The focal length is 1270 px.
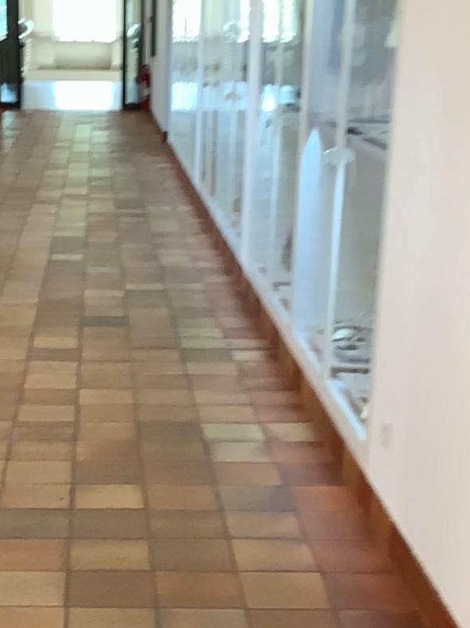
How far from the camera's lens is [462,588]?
3.16 metres

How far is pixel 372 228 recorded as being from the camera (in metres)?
4.62

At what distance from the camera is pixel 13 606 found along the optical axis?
11.3ft

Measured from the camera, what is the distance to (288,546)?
3958 mm

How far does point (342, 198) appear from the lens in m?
4.97

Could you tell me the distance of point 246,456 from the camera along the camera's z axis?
4.79 m

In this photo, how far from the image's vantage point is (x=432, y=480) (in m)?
3.53
